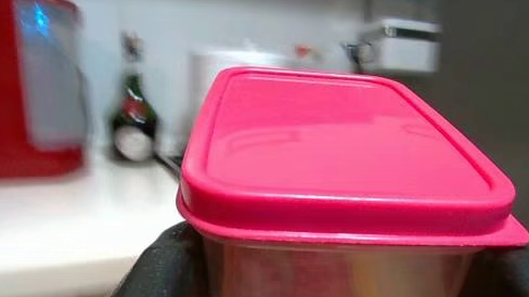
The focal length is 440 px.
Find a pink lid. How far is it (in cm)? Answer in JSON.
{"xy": [300, 156], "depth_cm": 8.8}
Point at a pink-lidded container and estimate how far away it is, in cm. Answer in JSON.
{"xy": [342, 207], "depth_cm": 7.0}
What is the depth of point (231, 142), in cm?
9.4
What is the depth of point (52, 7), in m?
0.644
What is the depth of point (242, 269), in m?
0.080
